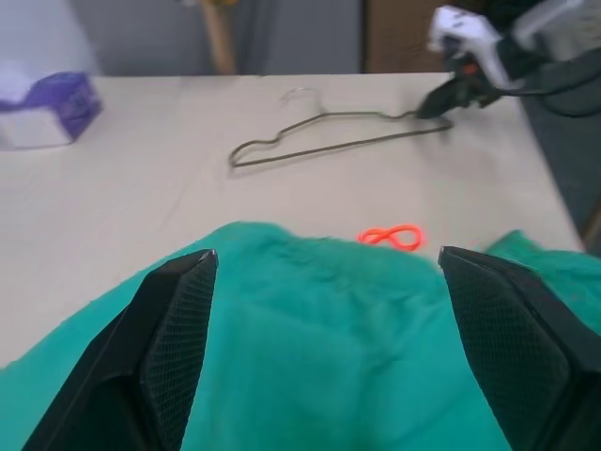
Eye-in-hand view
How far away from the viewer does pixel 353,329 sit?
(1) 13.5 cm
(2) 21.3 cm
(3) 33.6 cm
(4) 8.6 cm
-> 2
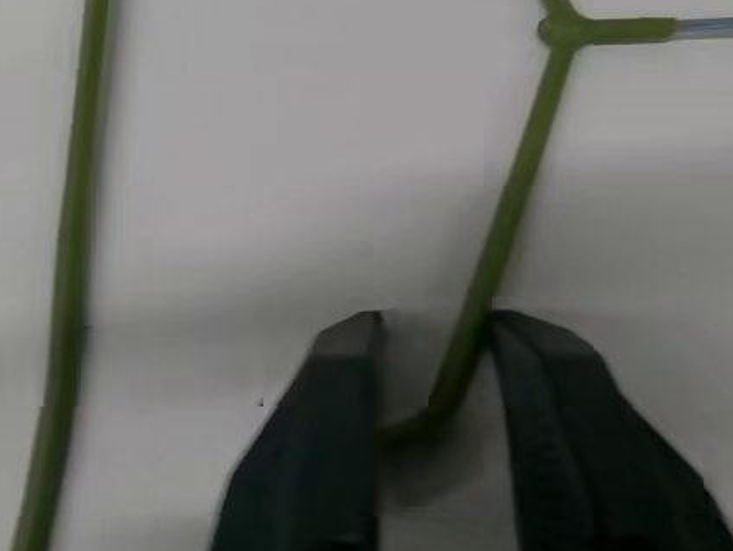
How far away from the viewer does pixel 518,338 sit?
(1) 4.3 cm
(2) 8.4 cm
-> 2
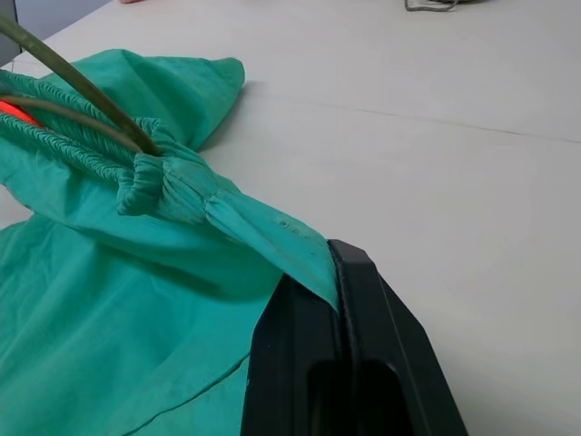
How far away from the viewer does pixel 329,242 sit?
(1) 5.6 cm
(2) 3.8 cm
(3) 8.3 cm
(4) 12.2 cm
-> 3
